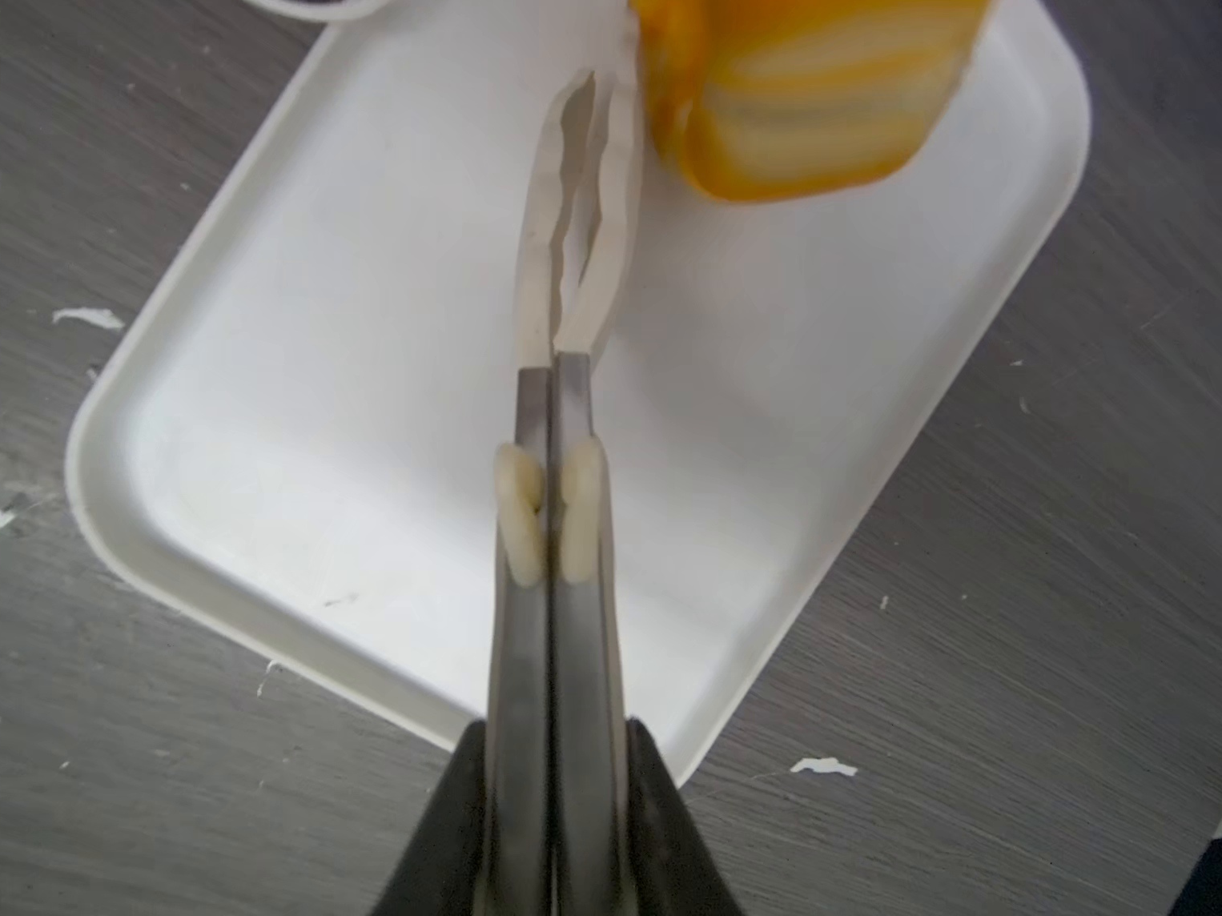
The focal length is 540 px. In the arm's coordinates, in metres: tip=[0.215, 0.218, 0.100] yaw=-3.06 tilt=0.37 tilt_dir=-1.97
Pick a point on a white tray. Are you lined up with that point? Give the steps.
White tray: pixel (299, 410)
Going straight down, the gripper lands at: (501, 559)
Gap right in the picture ≈ -0.060 m
Gap up in the picture ≈ 0.049 m
Picture right, in the arm's axes = (cos(yaw), sin(yaw)) = (cos(-3.06), sin(-3.06)) = (-0.997, -0.082)
Picture up, in the arm's axes = (-sin(yaw), cos(yaw)) = (0.082, -0.997)
Move = gap right × picture right + gap up × picture up = -0.060 × (-0.997, -0.082) + 0.049 × (0.082, -0.997) = (0.064, -0.044) m
Goal = tip + move = (0.215, 0.218) + (0.064, -0.044) = (0.279, 0.174) m
Distance to move = √(0.064² + (-0.044)²) = 0.078 m
Lined up (within 0.02 m)? 0.078 ≥ 0.02, so no
